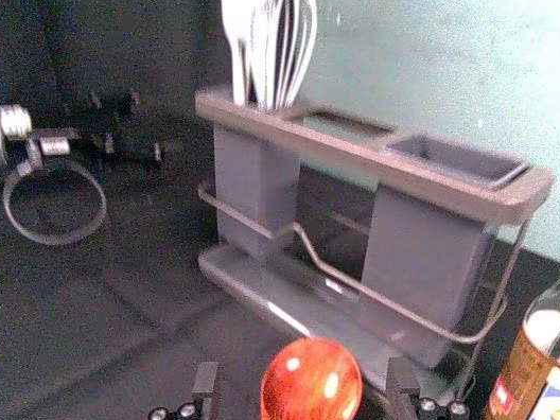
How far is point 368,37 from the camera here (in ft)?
2.643

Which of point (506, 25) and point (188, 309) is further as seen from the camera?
point (506, 25)

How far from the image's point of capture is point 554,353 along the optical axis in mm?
201

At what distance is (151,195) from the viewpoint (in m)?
0.502

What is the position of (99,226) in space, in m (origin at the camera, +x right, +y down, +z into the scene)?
(-0.193, 0.018, 0.442)

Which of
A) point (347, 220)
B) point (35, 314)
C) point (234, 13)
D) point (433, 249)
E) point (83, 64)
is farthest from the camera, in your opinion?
point (83, 64)

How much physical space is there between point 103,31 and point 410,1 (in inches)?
21.83

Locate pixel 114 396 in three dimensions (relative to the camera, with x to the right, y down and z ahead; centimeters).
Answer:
(-11.0, 12.4, 27.1)

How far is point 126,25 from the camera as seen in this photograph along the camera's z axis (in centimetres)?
78.5

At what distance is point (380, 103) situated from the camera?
0.834 metres

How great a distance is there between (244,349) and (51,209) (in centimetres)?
30.4

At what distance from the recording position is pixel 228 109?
0.288 metres

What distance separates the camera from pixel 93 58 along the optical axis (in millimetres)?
778

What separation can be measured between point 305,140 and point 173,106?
0.725 meters

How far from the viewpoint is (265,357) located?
0.996 ft

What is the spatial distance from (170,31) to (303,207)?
533 mm

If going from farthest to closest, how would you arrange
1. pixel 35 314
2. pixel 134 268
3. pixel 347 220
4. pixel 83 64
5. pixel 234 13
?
pixel 83 64 → pixel 347 220 → pixel 134 268 → pixel 35 314 → pixel 234 13

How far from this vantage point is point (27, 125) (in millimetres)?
351

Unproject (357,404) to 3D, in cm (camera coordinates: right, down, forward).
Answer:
(4.6, 11.6, 24.5)

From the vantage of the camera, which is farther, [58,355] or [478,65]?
[478,65]

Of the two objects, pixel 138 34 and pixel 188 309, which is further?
pixel 138 34

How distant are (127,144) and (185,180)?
0.158 m
